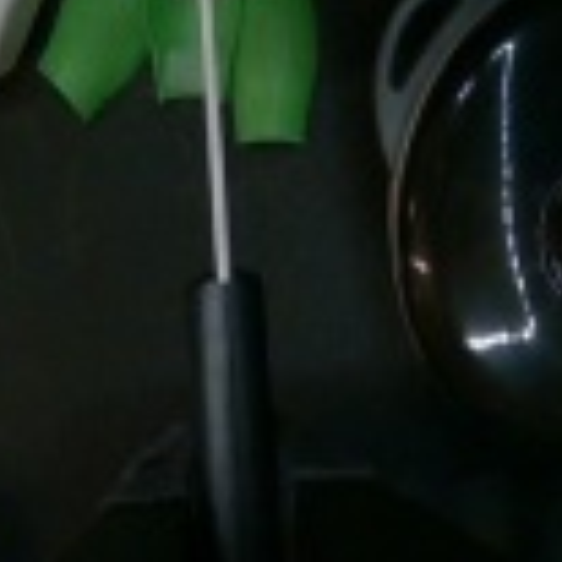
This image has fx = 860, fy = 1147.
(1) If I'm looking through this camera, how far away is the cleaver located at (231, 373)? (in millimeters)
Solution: 113 millimeters.
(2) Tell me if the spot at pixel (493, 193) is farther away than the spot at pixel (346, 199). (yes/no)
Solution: No.
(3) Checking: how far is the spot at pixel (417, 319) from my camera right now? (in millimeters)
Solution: 263 millimeters.
